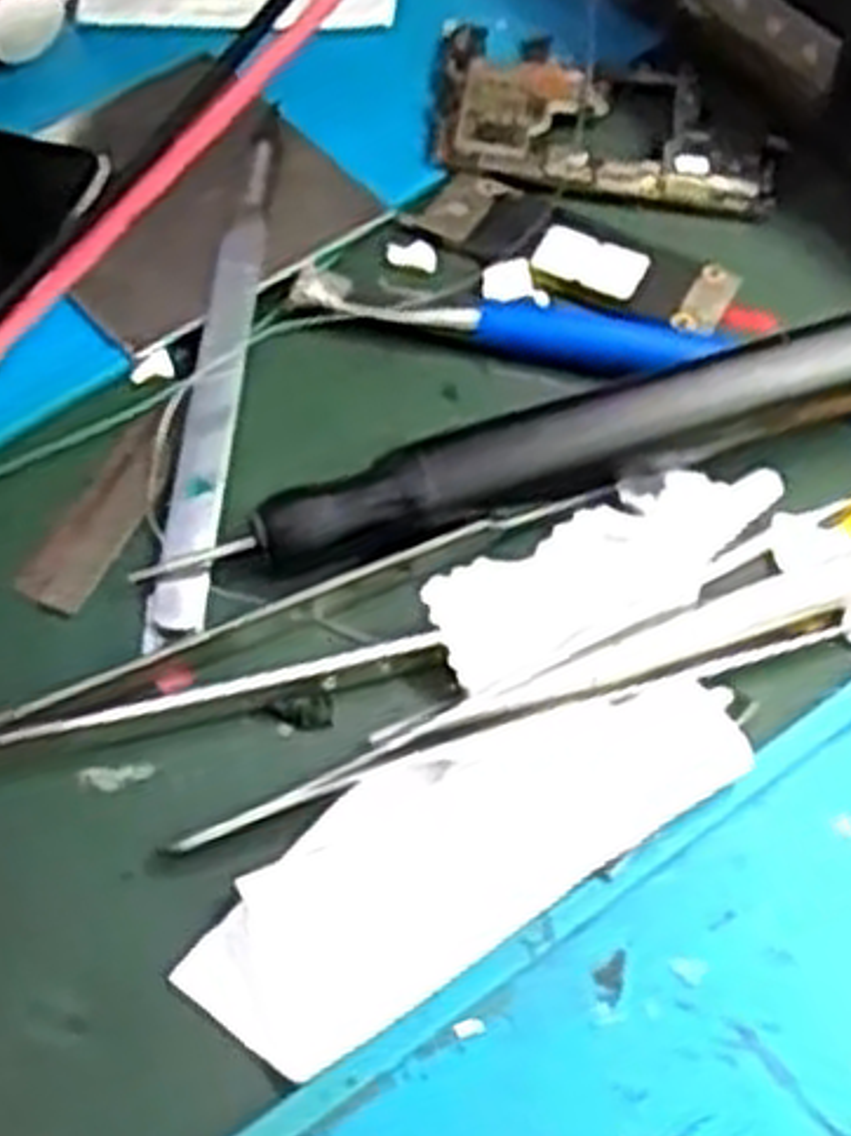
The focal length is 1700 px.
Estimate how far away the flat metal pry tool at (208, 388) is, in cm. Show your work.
Edges: (264, 124), (176, 648)
Real size across the line of sight ≈ 10.2 cm
Size in the image = √((264 - 176)² + (648 - 124)²) = 531 px
Distance from the camera = focal length × real size / size in the image = 1700 × 10.2 / 531 = 32.7 cm
